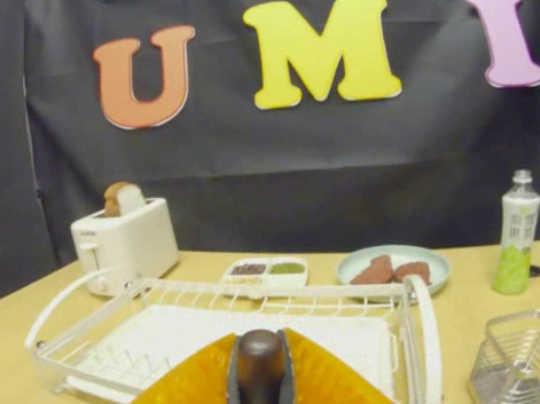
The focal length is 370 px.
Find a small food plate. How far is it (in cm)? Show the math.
Position in the image: (279, 272)
Edge pixels: (226, 271), (307, 271)
Span in the image = 307 - 226 = 81 px
True span: about 15.2 cm
Distance = focal length * true span / span in the image = 370 * 15.2 / 81 = 69.4 cm
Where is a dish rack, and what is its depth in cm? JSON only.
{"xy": [370, 321], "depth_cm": 43.9}
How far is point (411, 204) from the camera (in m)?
0.816
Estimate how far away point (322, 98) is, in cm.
83.5
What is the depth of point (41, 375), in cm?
34.0
